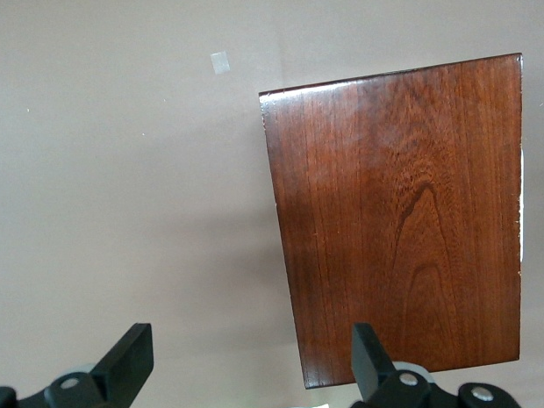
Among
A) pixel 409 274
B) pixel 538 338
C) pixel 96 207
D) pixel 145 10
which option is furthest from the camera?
pixel 538 338

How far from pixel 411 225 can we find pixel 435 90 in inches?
5.41

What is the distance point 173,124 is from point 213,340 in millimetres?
391

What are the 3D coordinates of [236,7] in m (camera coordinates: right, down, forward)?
(-0.053, -0.295, 0.510)

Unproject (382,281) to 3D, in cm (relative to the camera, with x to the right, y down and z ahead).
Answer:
(12.2, 8.5, 37.1)

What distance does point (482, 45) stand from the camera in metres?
0.516

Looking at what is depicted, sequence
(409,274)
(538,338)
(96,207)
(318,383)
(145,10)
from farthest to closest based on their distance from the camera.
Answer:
(538,338) > (96,207) > (145,10) > (318,383) > (409,274)

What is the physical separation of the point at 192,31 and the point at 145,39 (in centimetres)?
7.4

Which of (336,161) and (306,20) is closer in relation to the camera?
(336,161)

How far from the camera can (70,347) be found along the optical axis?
24.81 inches

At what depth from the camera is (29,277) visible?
0.603 meters

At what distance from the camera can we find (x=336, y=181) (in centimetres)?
34.9

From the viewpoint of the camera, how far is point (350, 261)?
367 mm

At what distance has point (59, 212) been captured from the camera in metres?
0.578

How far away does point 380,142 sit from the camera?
340mm

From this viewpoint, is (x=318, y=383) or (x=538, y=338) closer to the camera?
(x=318, y=383)

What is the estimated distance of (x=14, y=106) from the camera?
1.781ft

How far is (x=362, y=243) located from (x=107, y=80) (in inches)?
18.07

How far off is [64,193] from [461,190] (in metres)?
0.589

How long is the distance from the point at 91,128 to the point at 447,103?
0.513 m

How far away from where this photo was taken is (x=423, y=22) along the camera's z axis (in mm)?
511

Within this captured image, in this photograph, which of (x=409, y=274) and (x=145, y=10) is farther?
(x=145, y=10)

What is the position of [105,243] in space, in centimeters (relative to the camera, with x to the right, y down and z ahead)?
(-28.8, 6.8, 58.8)
